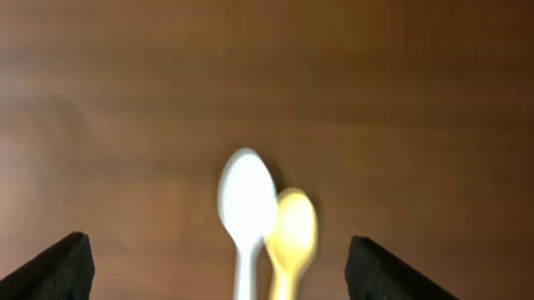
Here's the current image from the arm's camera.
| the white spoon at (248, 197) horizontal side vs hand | right |
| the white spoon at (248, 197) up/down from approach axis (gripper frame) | down: 8.7 centimeters |
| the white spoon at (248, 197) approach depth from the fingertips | 14.0 centimeters |
